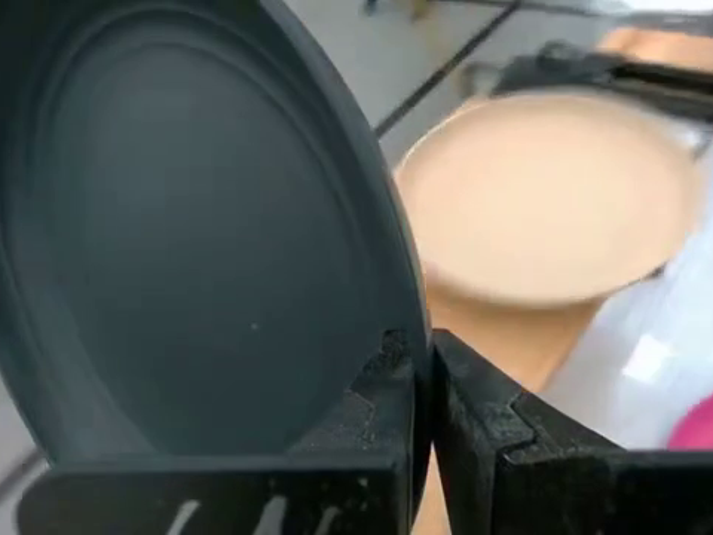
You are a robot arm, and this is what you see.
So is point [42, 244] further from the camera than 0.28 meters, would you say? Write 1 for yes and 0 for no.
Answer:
0
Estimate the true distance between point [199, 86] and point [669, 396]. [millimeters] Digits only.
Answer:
408
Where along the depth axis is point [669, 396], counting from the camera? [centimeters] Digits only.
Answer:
36.9
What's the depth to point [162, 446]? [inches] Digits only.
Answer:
6.9
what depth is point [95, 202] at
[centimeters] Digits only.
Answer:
16.5
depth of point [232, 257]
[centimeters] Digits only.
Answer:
13.7
